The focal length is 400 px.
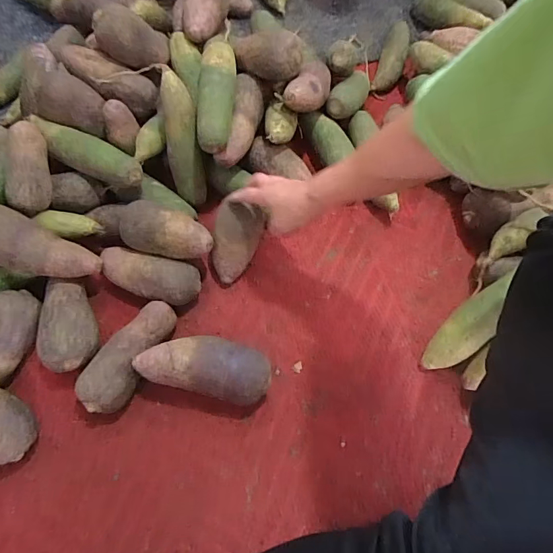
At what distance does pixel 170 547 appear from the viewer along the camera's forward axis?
1.643 feet

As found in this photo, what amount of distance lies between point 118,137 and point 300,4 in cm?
57.4

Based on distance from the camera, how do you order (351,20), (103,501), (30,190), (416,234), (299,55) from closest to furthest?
(103,501)
(30,190)
(299,55)
(416,234)
(351,20)

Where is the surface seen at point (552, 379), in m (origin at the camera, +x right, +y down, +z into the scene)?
(0.209, 0.078, 0.308)

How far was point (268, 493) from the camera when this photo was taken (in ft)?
1.75

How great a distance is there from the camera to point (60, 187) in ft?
2.04

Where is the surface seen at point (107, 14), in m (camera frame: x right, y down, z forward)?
(-0.254, -0.395, 0.610)

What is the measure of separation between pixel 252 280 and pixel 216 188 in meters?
0.17

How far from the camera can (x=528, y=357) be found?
322mm

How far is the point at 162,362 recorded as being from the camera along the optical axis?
515 millimetres

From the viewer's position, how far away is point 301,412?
0.58m

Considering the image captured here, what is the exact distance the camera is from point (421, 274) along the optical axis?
663 mm

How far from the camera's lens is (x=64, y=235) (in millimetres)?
597

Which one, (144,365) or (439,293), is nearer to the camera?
(144,365)

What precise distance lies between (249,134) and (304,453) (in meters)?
0.48

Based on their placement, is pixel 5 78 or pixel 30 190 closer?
pixel 30 190

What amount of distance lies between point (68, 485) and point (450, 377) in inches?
21.34

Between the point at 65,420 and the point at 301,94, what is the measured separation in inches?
23.09

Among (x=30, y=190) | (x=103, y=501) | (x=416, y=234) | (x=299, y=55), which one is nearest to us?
(x=103, y=501)

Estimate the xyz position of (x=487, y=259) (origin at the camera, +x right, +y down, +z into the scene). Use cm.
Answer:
(32.0, -2.5, 61.3)

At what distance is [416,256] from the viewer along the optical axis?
678 millimetres

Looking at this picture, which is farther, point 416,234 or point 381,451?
point 416,234

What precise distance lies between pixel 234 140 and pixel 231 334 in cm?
29.8
